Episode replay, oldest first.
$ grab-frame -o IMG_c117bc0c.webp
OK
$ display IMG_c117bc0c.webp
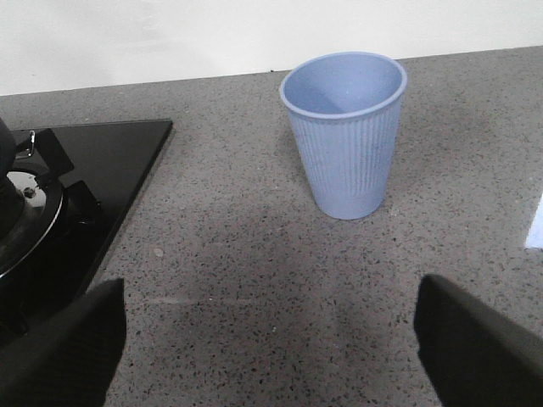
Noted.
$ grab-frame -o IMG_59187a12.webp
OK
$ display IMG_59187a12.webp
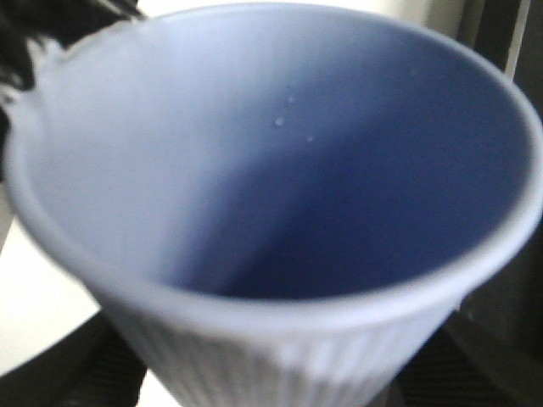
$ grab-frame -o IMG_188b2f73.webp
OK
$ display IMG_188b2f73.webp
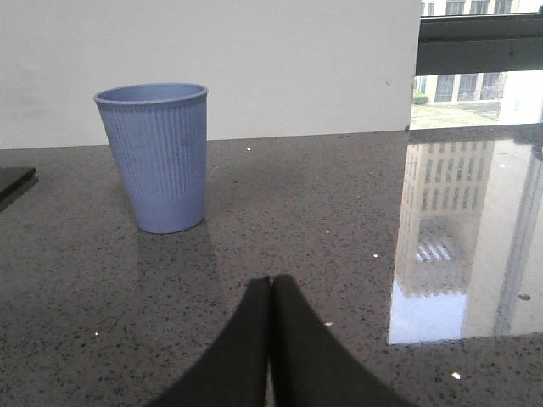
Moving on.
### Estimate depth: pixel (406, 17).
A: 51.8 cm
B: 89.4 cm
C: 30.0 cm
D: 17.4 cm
A

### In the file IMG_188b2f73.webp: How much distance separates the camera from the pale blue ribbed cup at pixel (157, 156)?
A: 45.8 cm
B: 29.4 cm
B

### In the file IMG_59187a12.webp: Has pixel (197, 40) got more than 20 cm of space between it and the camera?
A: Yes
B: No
B

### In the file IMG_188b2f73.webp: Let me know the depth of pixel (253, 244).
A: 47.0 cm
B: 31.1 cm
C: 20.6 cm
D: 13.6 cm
B

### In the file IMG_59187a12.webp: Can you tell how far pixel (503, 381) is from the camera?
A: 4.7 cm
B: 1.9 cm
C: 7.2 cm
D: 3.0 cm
C

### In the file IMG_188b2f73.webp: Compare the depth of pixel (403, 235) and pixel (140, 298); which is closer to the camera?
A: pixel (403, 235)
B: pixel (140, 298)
B

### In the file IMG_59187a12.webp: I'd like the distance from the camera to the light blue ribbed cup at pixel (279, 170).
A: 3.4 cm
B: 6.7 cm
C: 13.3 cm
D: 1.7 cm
C

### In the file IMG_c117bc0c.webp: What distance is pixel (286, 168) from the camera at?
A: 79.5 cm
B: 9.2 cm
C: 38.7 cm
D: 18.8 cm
C

